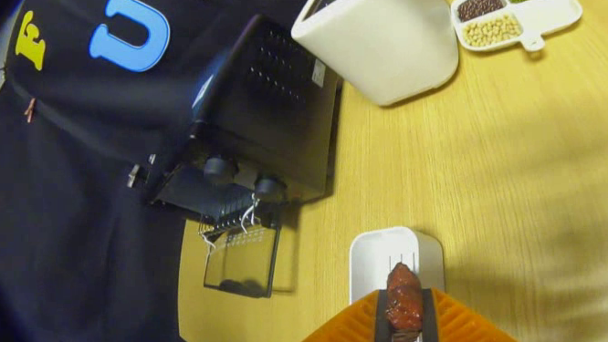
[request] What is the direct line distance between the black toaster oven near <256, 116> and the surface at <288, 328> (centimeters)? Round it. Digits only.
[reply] 32
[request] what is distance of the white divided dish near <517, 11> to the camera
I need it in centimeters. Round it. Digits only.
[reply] 23
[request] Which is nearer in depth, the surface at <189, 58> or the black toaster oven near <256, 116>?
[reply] black toaster oven near <256, 116>
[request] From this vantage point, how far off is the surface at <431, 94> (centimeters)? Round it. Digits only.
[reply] 30
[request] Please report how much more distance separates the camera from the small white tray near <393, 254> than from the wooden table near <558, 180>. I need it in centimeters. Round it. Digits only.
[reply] 9
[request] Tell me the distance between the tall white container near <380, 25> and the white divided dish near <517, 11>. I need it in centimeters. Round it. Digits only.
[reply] 17
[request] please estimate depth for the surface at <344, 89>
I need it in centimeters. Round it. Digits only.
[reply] 44
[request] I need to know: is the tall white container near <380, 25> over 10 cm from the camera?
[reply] Yep.
